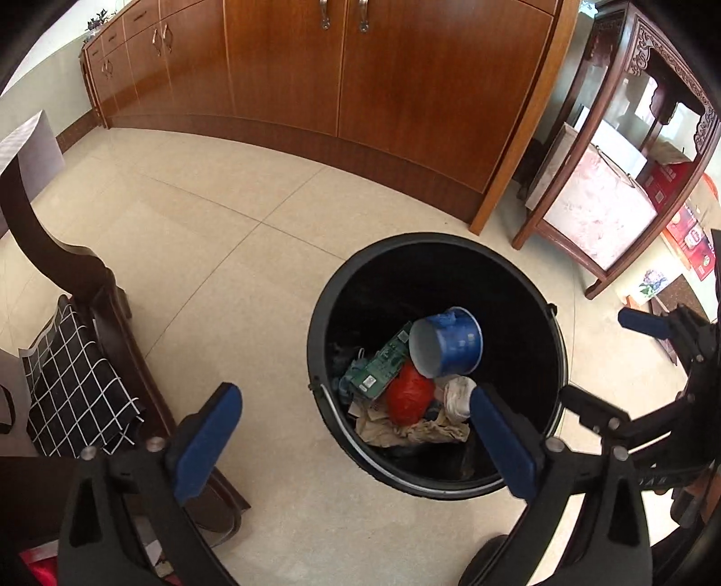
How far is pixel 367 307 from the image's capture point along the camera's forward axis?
12.50 inches

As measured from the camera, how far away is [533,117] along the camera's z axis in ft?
1.08

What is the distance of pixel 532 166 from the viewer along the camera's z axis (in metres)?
0.72

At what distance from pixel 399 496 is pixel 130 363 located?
45.6cm

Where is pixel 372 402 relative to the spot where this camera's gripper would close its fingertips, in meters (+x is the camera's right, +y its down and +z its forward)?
(0.026, 0.086, 0.206)

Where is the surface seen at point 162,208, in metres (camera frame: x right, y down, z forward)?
(-0.527, -0.275, 0.597)

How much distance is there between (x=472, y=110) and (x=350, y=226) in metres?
0.37

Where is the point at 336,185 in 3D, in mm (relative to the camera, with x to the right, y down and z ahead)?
(-40, -315, 661)

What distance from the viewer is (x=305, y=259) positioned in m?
0.54

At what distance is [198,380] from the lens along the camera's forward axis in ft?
1.32

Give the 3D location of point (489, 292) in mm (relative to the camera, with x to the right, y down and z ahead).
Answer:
(158, -17, 290)

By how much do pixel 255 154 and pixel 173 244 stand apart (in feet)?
1.30

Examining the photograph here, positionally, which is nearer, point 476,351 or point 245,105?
point 476,351

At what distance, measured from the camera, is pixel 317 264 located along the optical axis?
1.756 ft

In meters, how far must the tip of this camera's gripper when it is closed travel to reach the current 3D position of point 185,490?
0.09

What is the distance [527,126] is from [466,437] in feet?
1.75

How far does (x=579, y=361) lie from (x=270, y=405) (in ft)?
2.19

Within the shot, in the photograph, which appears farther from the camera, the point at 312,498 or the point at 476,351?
the point at 312,498

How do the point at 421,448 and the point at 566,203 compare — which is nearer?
the point at 421,448

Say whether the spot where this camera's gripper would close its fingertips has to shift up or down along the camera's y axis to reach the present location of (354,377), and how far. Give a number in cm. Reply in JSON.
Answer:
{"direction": "down", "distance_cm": 5.2}

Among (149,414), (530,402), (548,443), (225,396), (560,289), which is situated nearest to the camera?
(548,443)

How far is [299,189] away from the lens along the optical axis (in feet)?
2.11

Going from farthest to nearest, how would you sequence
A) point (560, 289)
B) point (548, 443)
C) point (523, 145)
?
1. point (560, 289)
2. point (523, 145)
3. point (548, 443)

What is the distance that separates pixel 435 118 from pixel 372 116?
0.14 metres

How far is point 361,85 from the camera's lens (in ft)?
1.49

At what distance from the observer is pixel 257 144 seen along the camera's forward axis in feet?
2.43

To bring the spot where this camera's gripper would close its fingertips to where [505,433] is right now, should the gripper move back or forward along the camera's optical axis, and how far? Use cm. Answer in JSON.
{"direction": "back", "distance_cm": 5.6}
